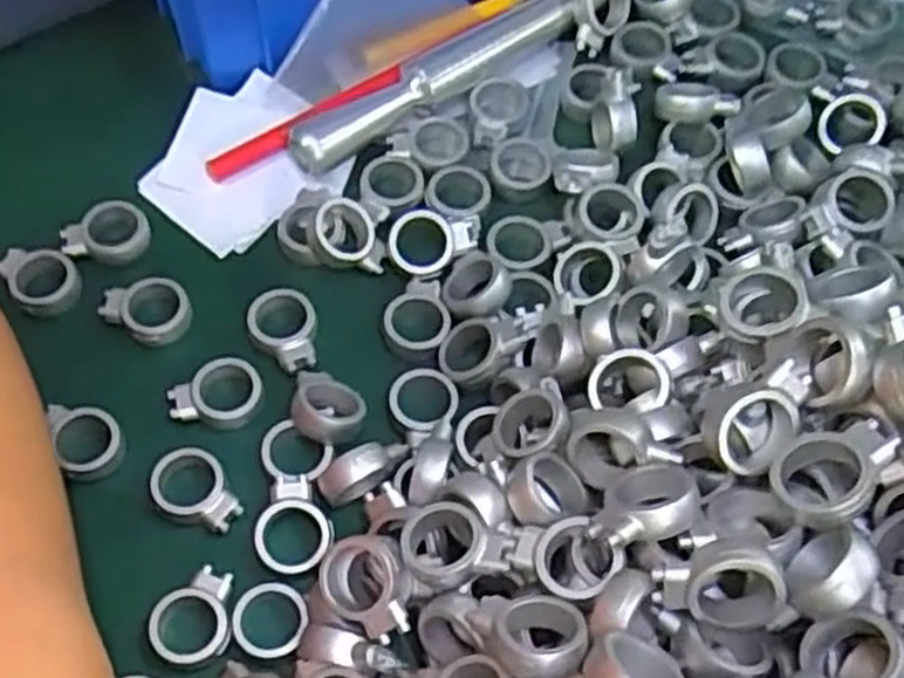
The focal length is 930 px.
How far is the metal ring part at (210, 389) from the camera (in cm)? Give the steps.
Opposite edges: (166, 394), (263, 394)
Actual size ≈ 3.6 cm
Size in the image = 263 − 166 = 97 px
Depth = focal length × actual size / size in the image = 930 × 3.6 / 97 = 34.5 cm
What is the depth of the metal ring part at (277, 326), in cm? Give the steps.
Opposite edges: (289, 288), (289, 374)
Actual size ≈ 3.3 cm
Size in the image = 374 − 288 = 86 px
Depth = focal length × actual size / size in the image = 930 × 3.3 / 86 = 35.7 cm
